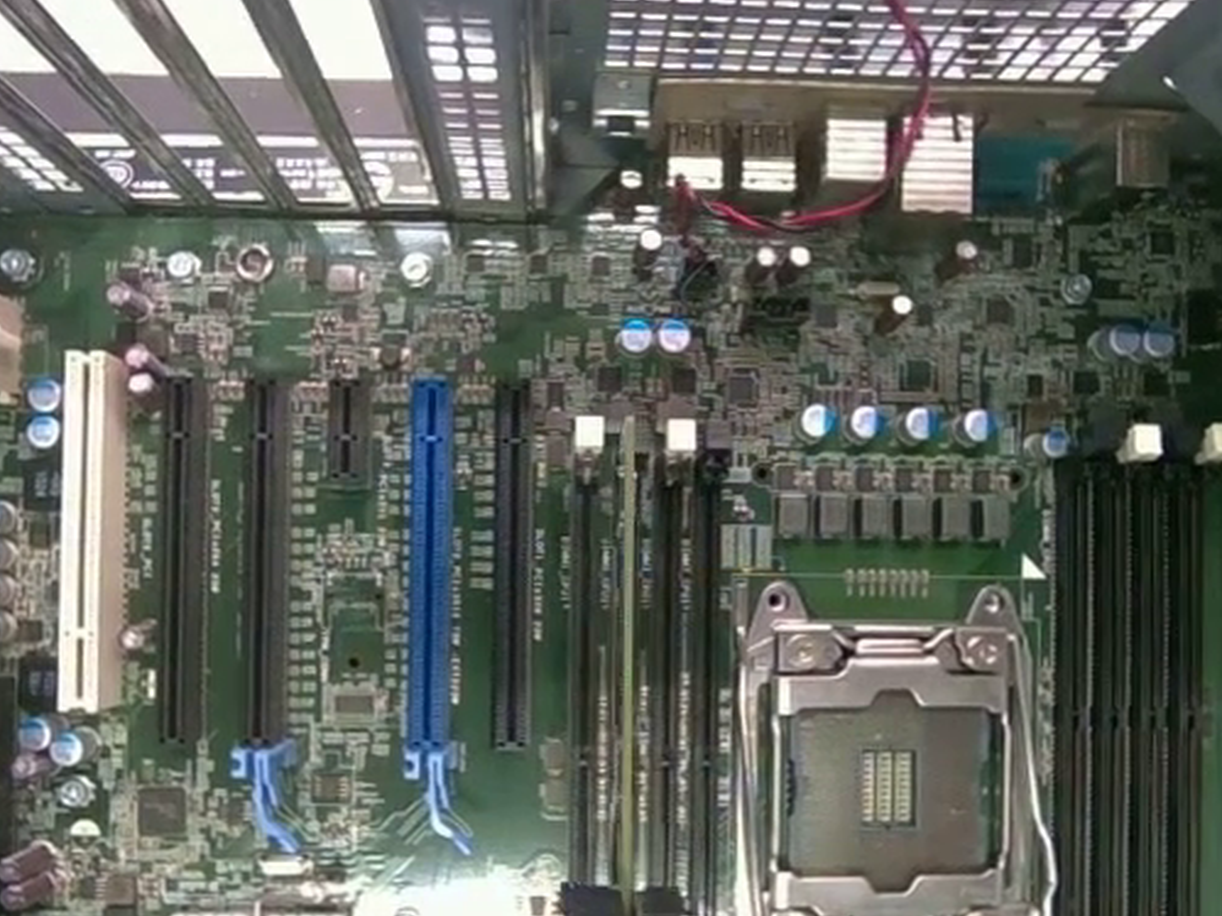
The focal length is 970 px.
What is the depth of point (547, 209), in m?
0.243
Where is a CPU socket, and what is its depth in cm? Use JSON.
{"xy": [887, 804], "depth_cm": 24.4}
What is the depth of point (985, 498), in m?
0.244
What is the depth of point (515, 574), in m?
0.242
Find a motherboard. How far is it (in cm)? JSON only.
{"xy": [451, 574], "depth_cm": 24.3}
